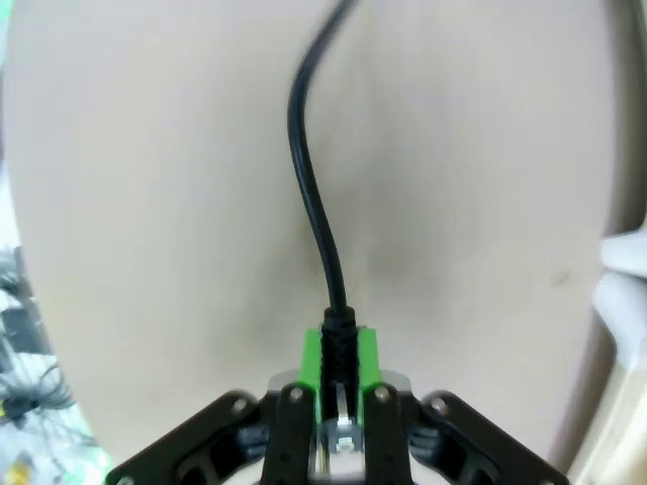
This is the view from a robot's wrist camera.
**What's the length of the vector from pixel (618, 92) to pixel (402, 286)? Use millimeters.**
194 millimeters

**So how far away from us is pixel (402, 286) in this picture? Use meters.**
0.201 meters

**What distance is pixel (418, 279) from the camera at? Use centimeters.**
20.0 centimeters

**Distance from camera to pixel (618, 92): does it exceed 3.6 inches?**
yep

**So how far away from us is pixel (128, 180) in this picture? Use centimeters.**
18.0 centimeters

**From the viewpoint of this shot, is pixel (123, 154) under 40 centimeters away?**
yep

